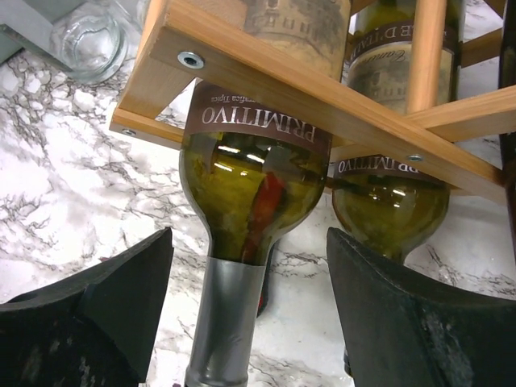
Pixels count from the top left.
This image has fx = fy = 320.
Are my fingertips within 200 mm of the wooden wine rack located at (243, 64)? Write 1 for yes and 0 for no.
1

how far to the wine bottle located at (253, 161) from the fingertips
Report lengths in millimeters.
39

